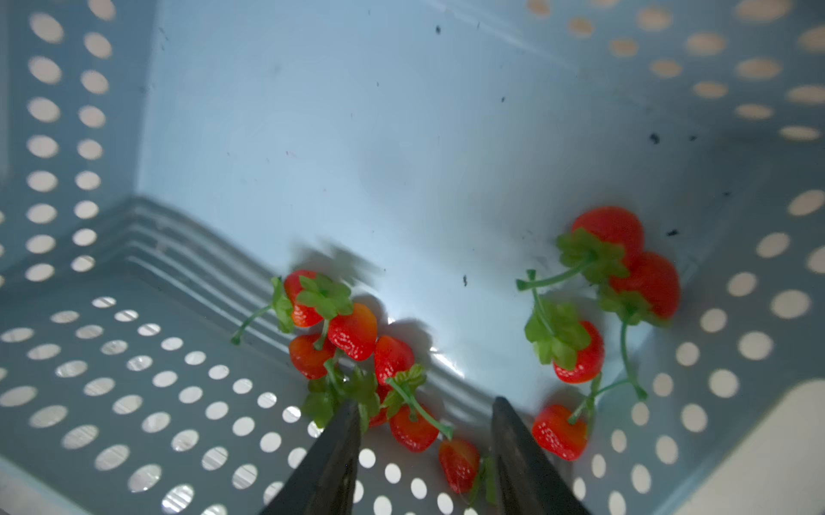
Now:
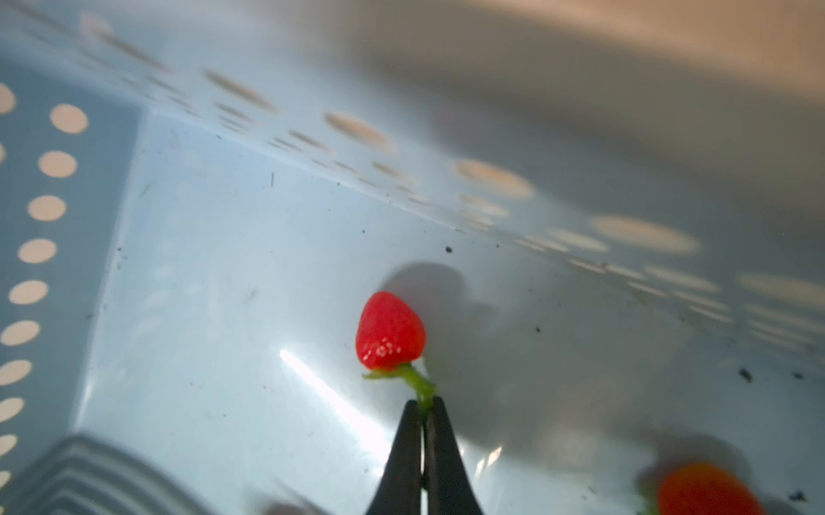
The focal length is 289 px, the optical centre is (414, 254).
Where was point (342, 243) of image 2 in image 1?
[350, 25]
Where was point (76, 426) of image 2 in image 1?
[138, 190]
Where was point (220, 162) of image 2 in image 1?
out of view
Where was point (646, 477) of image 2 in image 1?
[569, 221]
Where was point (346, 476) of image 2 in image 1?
[347, 225]
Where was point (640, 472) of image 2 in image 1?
[566, 224]
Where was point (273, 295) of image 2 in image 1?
[292, 74]
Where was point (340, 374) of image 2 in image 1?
[345, 143]
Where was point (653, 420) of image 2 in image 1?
[580, 177]
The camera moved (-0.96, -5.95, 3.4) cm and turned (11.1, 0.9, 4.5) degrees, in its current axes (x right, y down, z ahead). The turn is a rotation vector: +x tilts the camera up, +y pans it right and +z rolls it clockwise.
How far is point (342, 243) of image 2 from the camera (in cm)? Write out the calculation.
In image 1: (350, 25)
Lens distortion: small, but non-square pixels can throw off triangulation
Depth ≈ 10.3 cm
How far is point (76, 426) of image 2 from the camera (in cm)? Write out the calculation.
In image 1: (138, 190)
Lens distortion: small, but non-square pixels can throw off triangulation
Depth ≈ 12.4 cm
